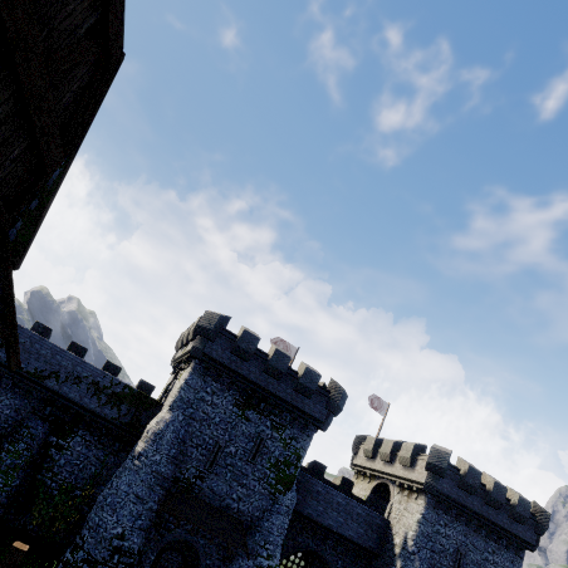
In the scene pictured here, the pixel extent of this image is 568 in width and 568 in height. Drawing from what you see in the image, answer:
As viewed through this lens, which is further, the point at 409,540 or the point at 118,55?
the point at 409,540

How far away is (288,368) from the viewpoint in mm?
27767

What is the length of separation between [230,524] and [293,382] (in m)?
9.64

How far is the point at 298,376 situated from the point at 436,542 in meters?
15.8

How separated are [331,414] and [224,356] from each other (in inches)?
337

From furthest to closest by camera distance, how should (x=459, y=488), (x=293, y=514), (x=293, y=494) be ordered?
(x=459, y=488), (x=293, y=514), (x=293, y=494)

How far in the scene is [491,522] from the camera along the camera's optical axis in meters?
30.9

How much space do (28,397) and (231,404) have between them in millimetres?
13105

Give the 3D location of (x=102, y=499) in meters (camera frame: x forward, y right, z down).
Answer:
(21.40, -10.50, 12.55)

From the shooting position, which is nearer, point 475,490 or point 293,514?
point 293,514

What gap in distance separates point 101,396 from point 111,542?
869 centimetres

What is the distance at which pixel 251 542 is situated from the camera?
23.8 meters

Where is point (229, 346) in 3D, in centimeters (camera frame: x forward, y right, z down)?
(2645, -381, 439)

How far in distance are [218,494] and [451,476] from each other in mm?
17751

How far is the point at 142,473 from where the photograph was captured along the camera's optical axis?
869 inches

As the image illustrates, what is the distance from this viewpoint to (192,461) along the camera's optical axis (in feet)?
78.7

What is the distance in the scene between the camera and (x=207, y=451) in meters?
24.5

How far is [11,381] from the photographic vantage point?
23.8m

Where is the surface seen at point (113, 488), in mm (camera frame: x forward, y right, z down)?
(21623, -9909, 11962)

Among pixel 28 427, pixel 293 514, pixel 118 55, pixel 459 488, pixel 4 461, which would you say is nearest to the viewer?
pixel 118 55

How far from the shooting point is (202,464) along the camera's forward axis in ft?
79.4

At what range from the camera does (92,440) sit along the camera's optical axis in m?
24.7

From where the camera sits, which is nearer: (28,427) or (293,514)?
(28,427)
